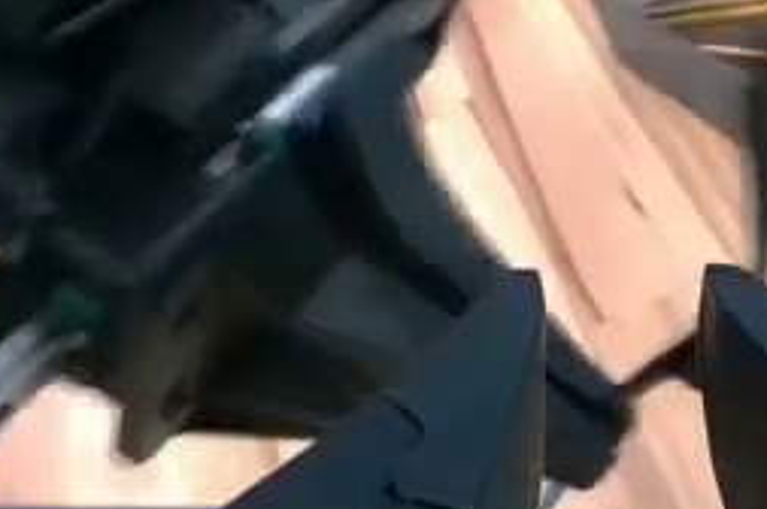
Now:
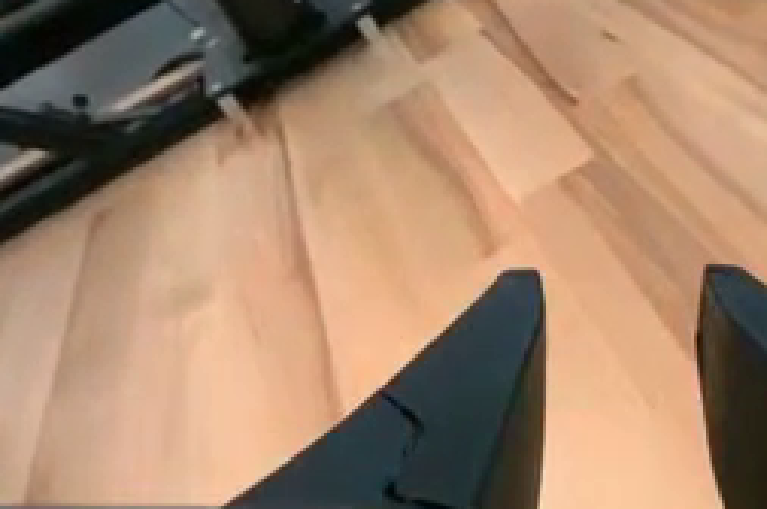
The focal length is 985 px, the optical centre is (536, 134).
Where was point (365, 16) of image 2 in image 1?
hidden
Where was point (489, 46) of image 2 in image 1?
[481, 140]
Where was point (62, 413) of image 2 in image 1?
out of view
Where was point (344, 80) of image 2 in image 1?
hidden
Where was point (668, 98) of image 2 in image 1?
hidden
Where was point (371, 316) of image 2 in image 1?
out of view
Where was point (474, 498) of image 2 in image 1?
on the gripper
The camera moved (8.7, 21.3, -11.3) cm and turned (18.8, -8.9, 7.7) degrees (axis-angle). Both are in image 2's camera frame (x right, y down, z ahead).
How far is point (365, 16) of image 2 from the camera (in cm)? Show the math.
Match in image 1: hidden, so can't triangulate
Depth by eye ~ 67.0 cm
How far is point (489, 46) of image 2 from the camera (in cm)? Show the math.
Match in image 1: (481, 140)
Lens distortion: small
Corrected for the turn = (481, 140) rotated by (-18.8, 8.9, -7.7) degrees = (661, 474)
Shift in y = 474 - 46 = 428 px
Pixels from centre = 474 - 134 = 340 px
Depth = (focal length * move down - pixels from centre * move ahead) / shift = (985 * 21.3 - 340 * (-11.3)) / 428 = (20980.5 - (-3842)) / 428 = 24822.5 / 428 = 58.0 cm
